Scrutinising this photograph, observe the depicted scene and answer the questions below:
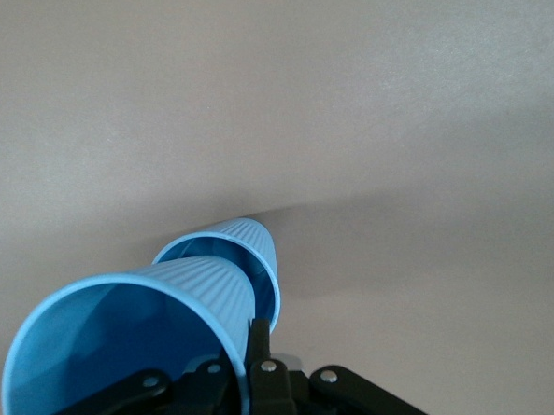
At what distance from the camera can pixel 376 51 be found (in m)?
0.280

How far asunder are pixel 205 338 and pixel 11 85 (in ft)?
0.957

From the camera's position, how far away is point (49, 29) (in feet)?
0.996

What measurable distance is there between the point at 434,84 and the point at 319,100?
0.089 metres

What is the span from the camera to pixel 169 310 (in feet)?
0.675

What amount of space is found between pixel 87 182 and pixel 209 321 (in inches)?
10.52

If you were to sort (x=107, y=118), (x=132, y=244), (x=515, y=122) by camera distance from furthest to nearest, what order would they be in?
(x=132, y=244) → (x=107, y=118) → (x=515, y=122)

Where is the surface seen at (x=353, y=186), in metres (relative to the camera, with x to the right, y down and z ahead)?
(0.064, -0.018, 0.302)

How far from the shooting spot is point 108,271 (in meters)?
0.352

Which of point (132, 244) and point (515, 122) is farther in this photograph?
point (132, 244)

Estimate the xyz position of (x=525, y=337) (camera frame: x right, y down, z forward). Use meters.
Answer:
(0.214, 0.112, 0.311)

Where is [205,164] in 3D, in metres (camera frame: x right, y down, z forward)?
(-0.062, -0.037, 0.313)

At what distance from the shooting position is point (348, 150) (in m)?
0.297

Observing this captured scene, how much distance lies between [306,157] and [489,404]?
27.8 centimetres

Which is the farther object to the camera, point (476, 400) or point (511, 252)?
point (476, 400)

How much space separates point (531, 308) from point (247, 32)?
1.081 feet

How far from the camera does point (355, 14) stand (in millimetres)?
277

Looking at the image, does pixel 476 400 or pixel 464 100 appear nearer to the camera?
pixel 464 100

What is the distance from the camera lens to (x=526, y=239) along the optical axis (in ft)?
0.969

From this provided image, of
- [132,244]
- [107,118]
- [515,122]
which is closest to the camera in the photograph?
[515,122]

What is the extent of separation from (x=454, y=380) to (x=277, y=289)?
20.7cm

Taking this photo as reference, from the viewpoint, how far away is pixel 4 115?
12.74 inches

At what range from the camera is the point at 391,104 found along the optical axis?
287 mm
